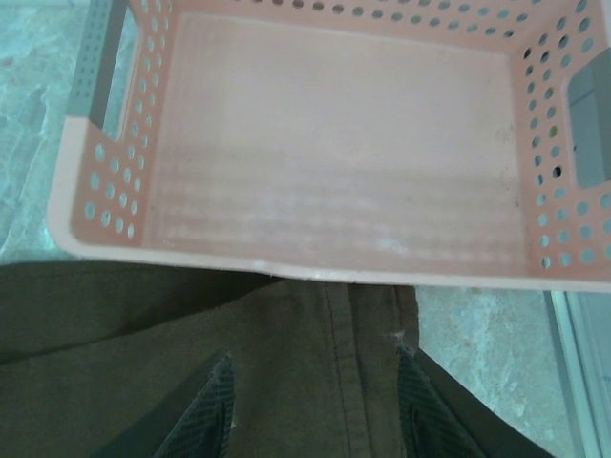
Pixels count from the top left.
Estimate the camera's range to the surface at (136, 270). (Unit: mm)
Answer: Approximately 239 millimetres.
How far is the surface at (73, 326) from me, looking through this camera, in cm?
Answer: Approximately 22.9 centimetres.
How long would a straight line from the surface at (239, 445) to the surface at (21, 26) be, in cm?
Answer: Approximately 32.3 centimetres.
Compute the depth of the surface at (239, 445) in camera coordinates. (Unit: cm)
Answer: Approximately 22.4 centimetres.
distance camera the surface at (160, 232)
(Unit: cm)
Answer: Approximately 24.5 centimetres.
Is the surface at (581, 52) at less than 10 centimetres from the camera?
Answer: Nope.
